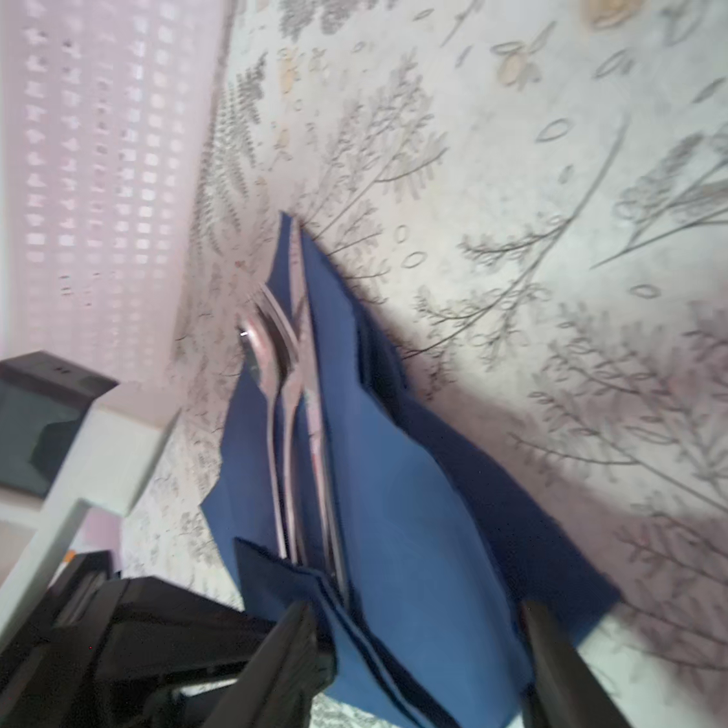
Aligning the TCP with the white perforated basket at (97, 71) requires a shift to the left.
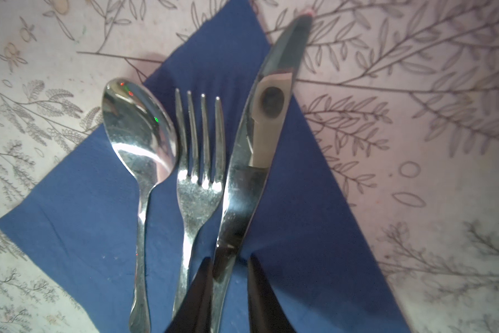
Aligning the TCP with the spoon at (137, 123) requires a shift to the left.
